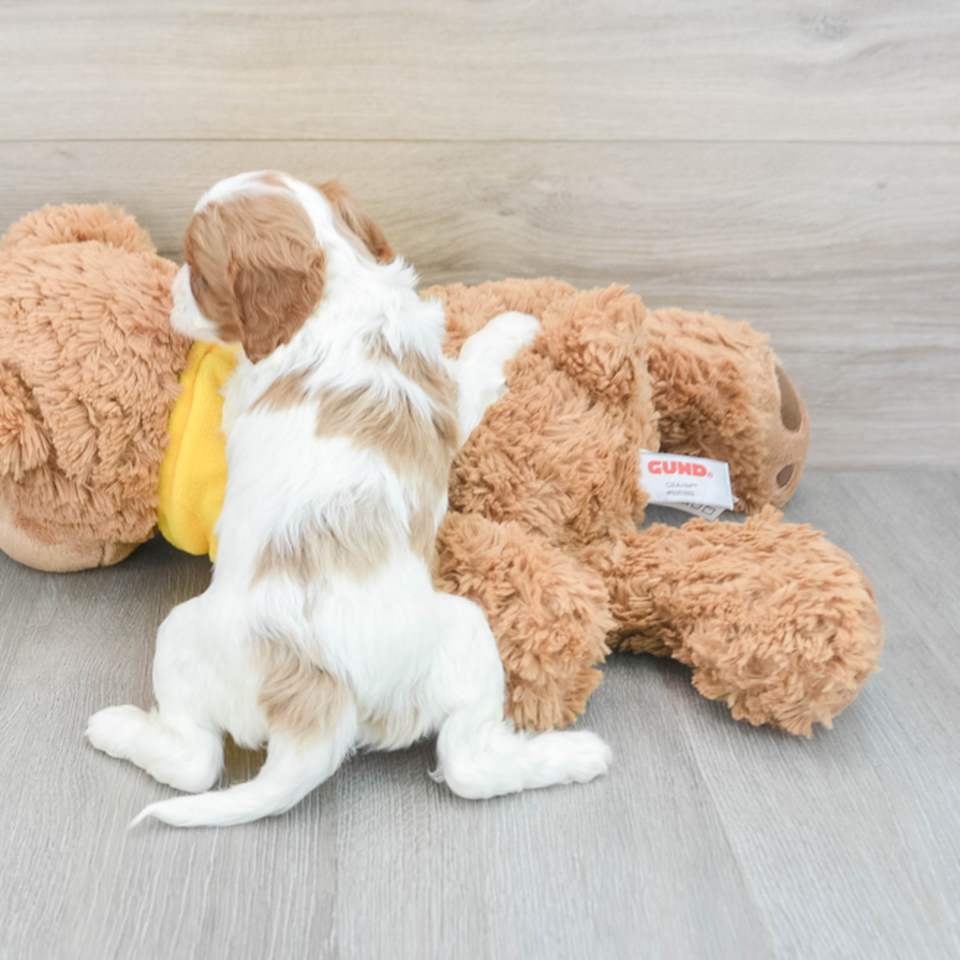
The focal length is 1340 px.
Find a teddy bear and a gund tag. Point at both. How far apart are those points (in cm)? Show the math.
Teddy bear: pixel (526, 477), depth ~ 64.5 cm
Gund tag: pixel (686, 482), depth ~ 69.3 cm
Offset across the image ~ 9.0 cm
Depth offset = 69.3 - 64.5 = 4.8 cm
Distance = sqrt(offset across the image**2 + depth offset**2) = sqrt(9.0**2 + 4.8**2) = 10.2 cm
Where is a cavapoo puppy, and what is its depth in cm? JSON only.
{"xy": [329, 525], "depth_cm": 55.6}
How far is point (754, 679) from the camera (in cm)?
59.7
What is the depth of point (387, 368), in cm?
58.9
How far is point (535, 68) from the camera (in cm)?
70.0
